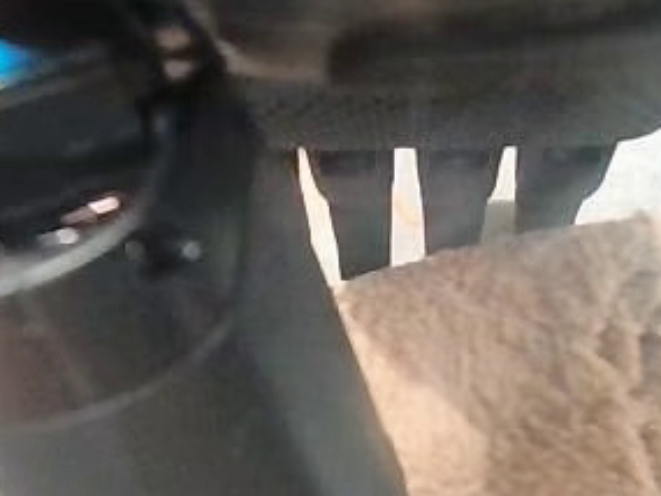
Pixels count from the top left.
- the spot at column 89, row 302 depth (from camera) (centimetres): 5.2
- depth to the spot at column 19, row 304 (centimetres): 5.1
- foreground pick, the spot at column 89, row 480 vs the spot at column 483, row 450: spot at column 89, row 480
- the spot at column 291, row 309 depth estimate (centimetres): 6.2
